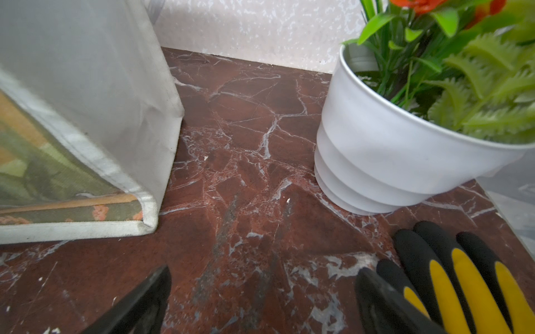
The z-distance from the camera to the plant seen at column 391, row 150 is 11.5 cm.
The sideways correction needed to align the end effector with the plant seen at column 391, row 150 is 7.8 cm to the right.
In the tool frame, the plant seen at column 391, row 150's up/down displacement from the approach line is 4.6 cm up.
